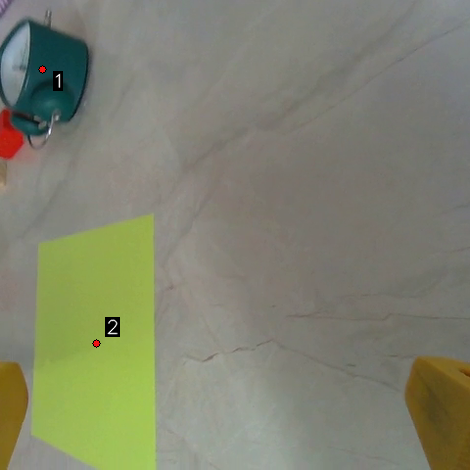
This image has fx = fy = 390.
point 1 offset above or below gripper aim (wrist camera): up 5.7 cm
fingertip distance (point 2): 24.3 cm
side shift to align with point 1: left 14.8 cm
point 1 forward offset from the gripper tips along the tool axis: 29.3 cm
